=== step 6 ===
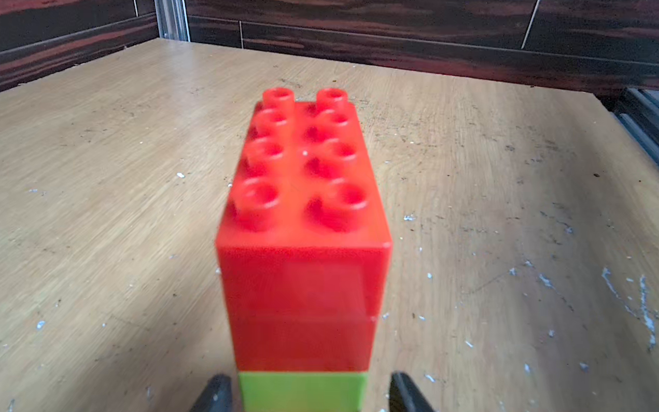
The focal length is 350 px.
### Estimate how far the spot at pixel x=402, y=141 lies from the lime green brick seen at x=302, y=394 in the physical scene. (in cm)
approx 29.4 cm

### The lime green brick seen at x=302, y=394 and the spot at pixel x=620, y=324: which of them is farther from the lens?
The spot at pixel x=620, y=324 is more distant.

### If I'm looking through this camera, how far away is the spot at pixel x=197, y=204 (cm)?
24.8 cm from the camera.

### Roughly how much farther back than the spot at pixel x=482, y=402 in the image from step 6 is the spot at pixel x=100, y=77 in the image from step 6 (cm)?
Estimated 26.4 cm.

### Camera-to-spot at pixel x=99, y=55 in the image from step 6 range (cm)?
The camera is 49.2 cm from the spot at pixel x=99, y=55 in the image from step 6.

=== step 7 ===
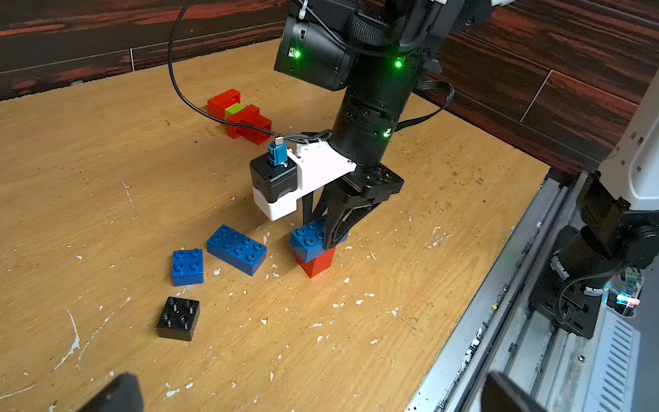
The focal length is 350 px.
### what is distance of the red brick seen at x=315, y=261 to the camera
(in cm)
40.3 cm.

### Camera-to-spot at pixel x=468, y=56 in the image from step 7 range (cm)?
Its depth is about 75.6 cm.

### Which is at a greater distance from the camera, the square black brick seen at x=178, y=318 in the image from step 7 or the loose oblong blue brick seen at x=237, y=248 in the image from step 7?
The loose oblong blue brick, by depth.

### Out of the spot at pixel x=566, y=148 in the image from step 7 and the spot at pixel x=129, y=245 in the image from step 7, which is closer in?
the spot at pixel x=129, y=245 in the image from step 7

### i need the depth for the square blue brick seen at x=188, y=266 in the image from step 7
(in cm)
Depth: 37.0 cm.

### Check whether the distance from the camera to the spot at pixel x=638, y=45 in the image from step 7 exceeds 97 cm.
No

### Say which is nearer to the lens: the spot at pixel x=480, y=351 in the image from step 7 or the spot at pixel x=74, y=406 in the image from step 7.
That would be the spot at pixel x=74, y=406 in the image from step 7.

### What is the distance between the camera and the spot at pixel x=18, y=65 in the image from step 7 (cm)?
49.4 cm or so.

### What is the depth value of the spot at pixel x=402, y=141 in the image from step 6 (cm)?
I'd say 34.9 cm.

